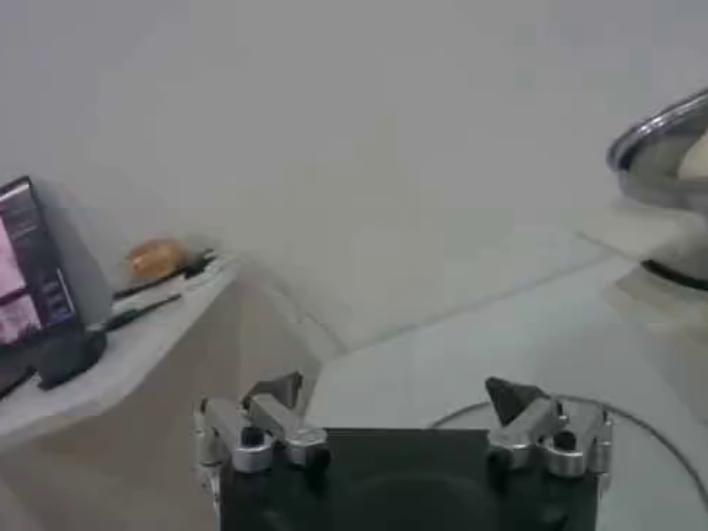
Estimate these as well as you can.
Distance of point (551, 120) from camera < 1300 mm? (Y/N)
Y
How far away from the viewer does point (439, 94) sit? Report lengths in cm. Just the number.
63.7
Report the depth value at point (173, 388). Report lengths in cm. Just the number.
81.3
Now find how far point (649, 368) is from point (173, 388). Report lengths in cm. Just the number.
70.4
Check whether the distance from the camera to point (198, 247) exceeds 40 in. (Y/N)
N
